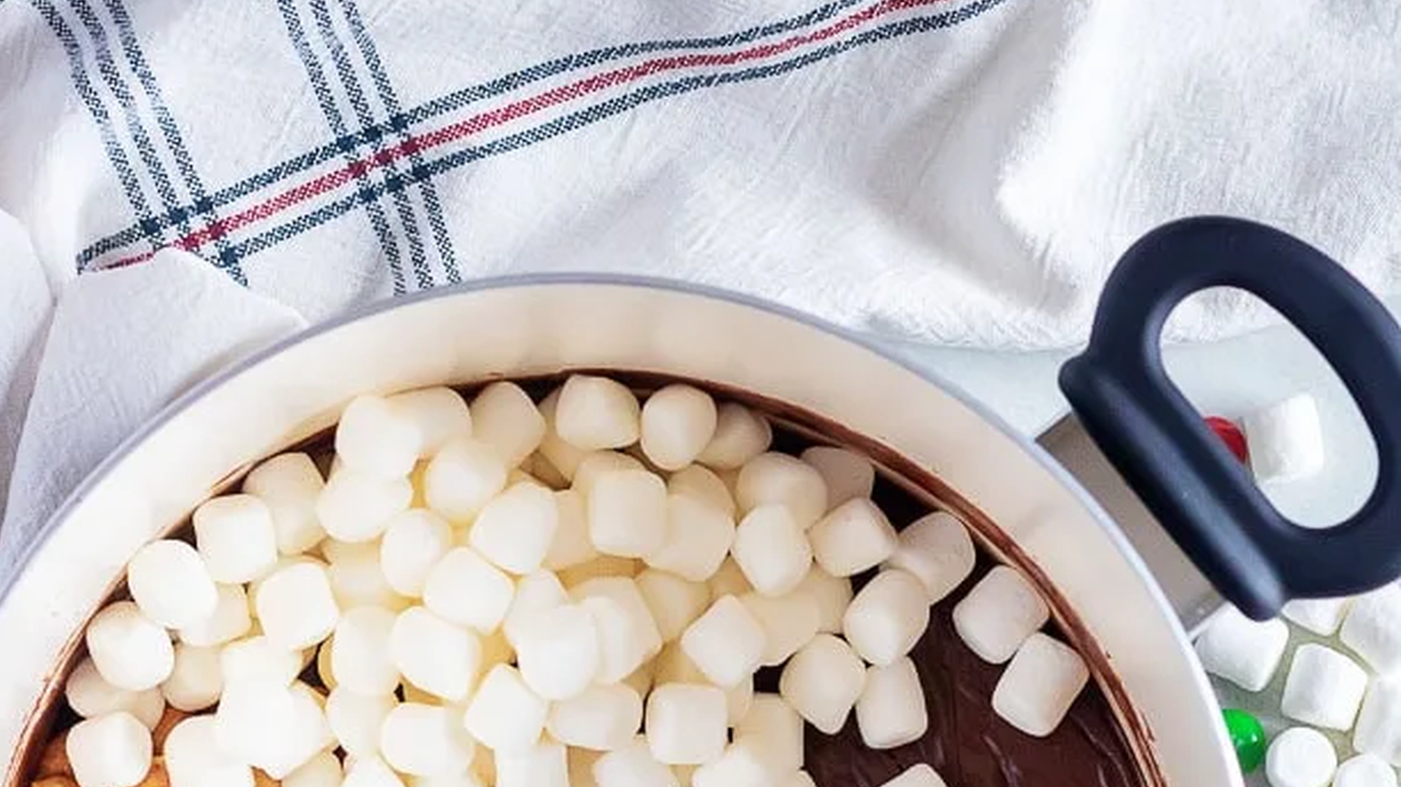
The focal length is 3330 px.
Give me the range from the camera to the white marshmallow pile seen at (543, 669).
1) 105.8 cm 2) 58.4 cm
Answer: 2)
